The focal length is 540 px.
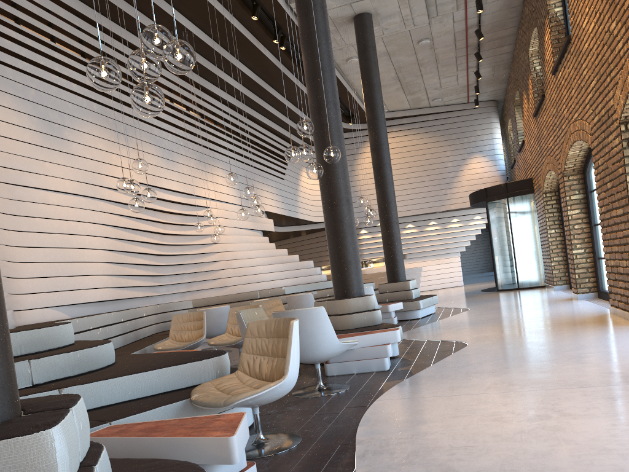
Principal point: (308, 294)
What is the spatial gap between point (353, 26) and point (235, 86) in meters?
2.82

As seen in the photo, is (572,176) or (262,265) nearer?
(572,176)

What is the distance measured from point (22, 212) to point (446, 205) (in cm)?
1468

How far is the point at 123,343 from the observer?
317 inches

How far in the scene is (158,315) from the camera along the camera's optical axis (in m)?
10.3

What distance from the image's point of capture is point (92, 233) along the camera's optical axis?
742 centimetres

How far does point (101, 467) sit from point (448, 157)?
1827cm

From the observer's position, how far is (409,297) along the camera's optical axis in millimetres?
10414

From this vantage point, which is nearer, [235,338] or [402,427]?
[402,427]

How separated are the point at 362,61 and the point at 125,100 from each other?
474 cm

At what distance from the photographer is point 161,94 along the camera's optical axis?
2.71 m

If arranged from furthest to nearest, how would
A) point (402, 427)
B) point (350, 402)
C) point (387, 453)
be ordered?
1. point (350, 402)
2. point (402, 427)
3. point (387, 453)

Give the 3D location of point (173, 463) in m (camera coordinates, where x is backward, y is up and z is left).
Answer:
(-2.10, -0.66, 0.52)

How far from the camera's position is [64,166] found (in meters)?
7.01

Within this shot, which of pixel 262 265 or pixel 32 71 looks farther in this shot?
pixel 262 265

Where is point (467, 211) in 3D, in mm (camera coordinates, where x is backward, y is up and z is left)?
(-19245, 2966, -5670)

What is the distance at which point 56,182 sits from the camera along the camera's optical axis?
6825 millimetres

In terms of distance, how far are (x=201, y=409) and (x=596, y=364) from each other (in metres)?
3.16

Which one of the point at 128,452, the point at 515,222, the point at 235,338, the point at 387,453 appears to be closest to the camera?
the point at 128,452

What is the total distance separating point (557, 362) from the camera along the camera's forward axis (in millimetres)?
4647

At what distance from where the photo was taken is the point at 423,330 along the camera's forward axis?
817 cm

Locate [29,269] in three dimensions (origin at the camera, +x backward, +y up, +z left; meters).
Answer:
(-6.26, 0.29, 3.22)

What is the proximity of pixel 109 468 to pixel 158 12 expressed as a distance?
884cm
